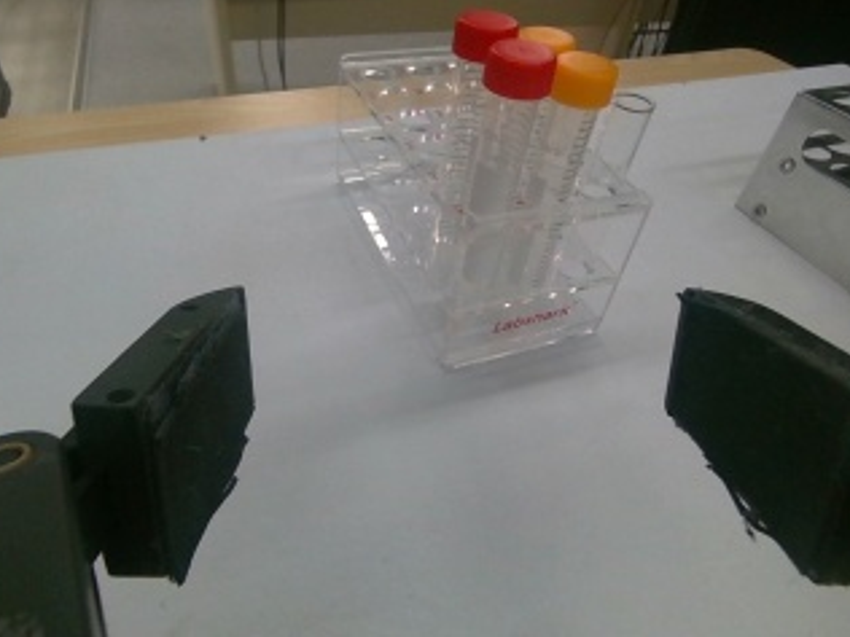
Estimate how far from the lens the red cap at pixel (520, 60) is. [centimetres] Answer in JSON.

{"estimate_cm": 16.7}

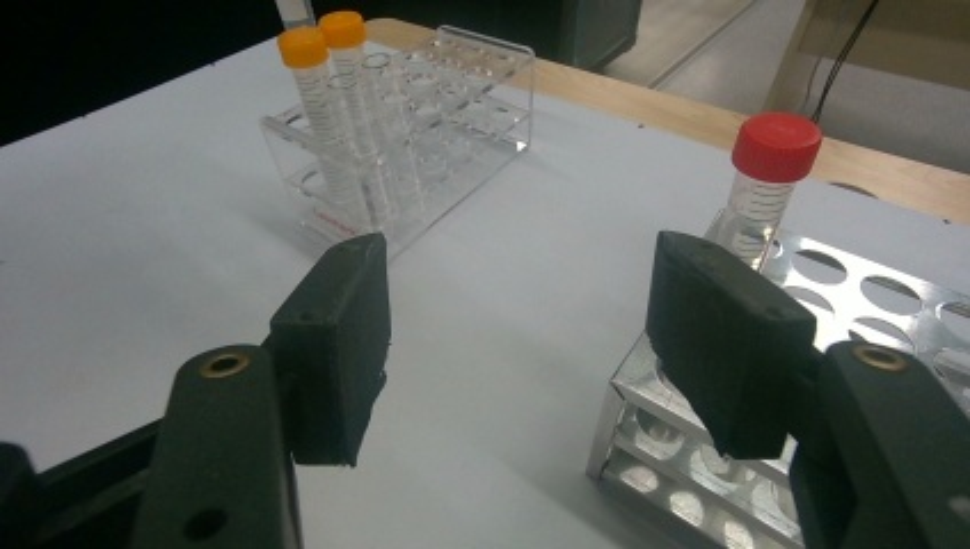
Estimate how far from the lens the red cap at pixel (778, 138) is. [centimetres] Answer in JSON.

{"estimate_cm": 13.5}

